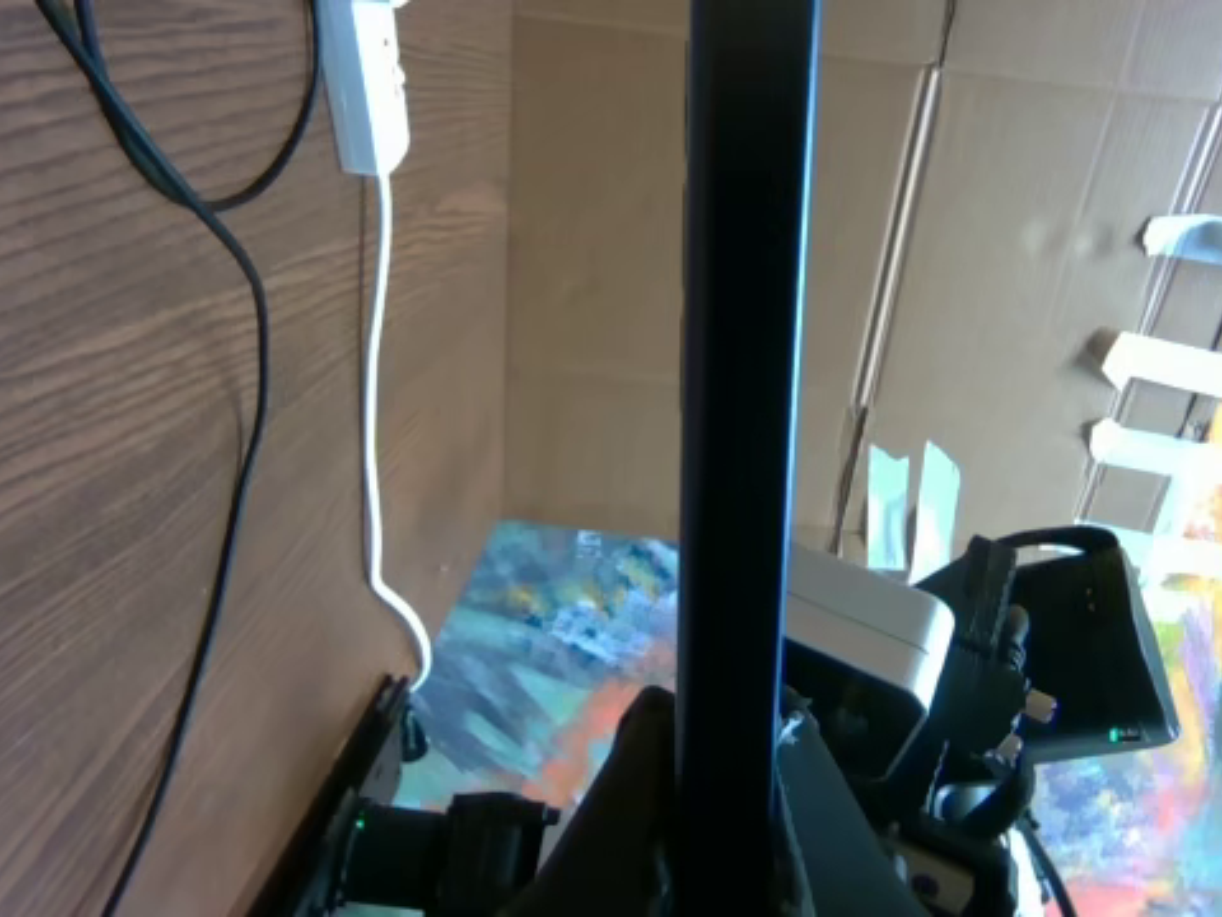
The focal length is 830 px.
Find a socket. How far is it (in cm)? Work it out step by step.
Position in the image: (365, 77)
Edges: (327, 90), (403, 83)
Size in pixels = sqrt((403 - 327)**2 + (90 - 83)**2) = 76 px
Actual size ~ 4.6 cm
Distance = focal length * actual size / size in pixels = 830 * 4.6 / 76 = 50.2 cm
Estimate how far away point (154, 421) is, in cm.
35.4
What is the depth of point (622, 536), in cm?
111.2
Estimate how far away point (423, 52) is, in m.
0.62
